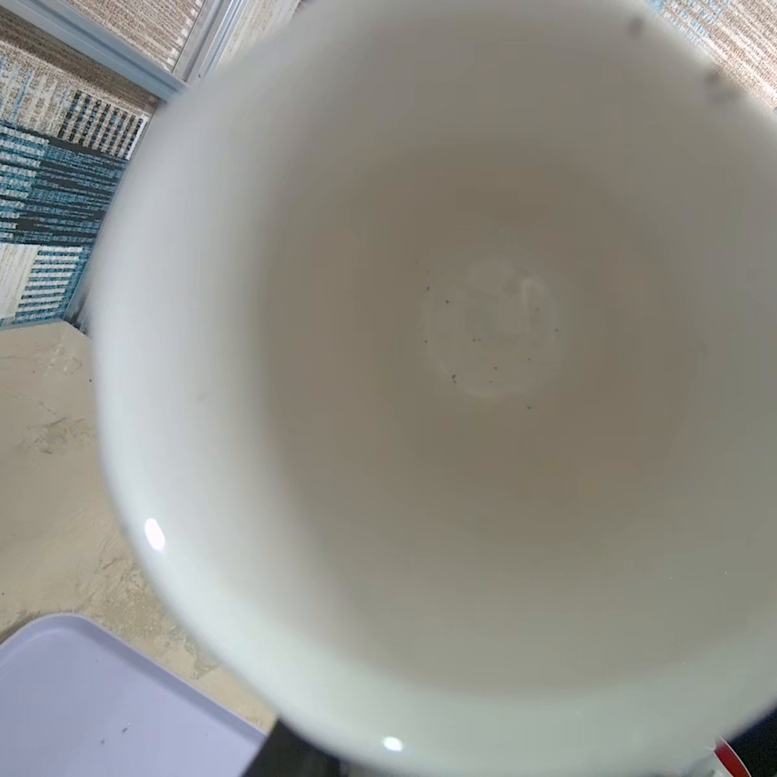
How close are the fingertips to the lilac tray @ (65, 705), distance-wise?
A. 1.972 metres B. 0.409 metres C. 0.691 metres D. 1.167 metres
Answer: B. 0.409 metres
